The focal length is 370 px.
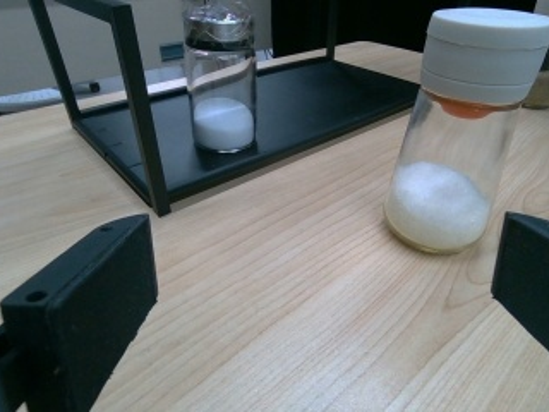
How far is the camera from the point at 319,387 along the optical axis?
16.4 cm

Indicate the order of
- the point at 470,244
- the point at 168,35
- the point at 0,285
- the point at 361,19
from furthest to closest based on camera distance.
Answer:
1. the point at 168,35
2. the point at 361,19
3. the point at 470,244
4. the point at 0,285

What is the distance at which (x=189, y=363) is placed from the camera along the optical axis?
17.3cm

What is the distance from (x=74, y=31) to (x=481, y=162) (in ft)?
5.180

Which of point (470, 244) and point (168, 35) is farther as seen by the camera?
point (168, 35)

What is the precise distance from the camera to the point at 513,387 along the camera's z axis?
163 mm

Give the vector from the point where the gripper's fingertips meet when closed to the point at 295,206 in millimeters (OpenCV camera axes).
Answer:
(3, -7, 165)

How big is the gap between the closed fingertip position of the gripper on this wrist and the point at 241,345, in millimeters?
95

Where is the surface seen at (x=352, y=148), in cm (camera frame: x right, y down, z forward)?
(7.6, -5.6, 36.1)

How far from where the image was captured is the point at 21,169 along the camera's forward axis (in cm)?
32.4

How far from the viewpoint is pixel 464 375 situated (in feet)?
0.551

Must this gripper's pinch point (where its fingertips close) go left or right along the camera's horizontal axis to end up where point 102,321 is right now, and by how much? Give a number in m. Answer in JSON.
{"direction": "left", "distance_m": 0.046}

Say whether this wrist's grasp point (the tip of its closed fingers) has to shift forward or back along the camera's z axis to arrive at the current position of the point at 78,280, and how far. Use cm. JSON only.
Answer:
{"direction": "back", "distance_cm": 4.7}

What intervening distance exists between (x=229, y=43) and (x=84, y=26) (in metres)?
1.417

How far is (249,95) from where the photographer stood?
308 mm

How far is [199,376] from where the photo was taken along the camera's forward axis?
0.550ft

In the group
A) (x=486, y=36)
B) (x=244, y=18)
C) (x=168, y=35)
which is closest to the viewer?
(x=486, y=36)

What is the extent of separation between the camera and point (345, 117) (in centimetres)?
39.6

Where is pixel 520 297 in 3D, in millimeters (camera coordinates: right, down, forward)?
(59, 22, 87)

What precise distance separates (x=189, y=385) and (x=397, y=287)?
0.402ft

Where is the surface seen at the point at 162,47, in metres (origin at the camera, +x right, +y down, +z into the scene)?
(-0.474, -0.672, 1.588)

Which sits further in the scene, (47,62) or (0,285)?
(47,62)

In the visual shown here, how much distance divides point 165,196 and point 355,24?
1221 mm

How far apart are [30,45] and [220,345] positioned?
153.5 cm

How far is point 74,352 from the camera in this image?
0.208 ft

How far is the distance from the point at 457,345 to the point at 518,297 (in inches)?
4.26

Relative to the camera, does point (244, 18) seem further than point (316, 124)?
No
